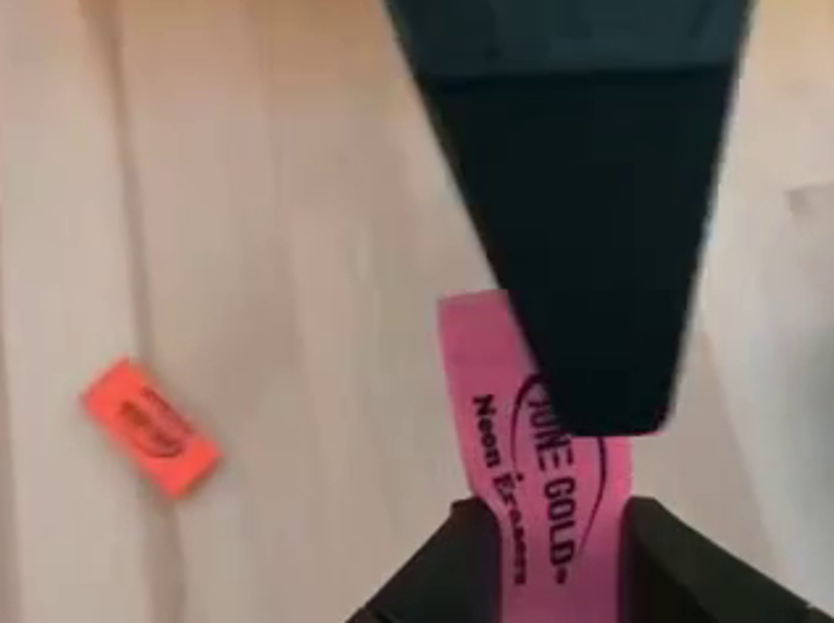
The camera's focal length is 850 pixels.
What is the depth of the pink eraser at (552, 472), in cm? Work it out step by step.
True span ≈ 1.9 cm
Edge pixels: (471, 489), (628, 458)
Span in pixels = √((628 − 471)² + (489 − 458)²) = 160 px
Distance = focal length × true span ÷ span in pixels = 850 × 1.9 ÷ 160 = 10.1 cm
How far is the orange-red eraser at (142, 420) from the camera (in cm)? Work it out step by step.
True span ≈ 4.7 cm
Edge pixels: (100, 377), (199, 480)
Span in pixels = √((199 − 100)² + (480 − 377)²) = 143 px
Distance = focal length × true span ÷ span in pixels = 850 × 4.7 ÷ 143 = 27.9 cm
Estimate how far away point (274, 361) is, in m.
0.282
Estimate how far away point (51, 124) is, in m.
0.298
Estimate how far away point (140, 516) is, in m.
0.263
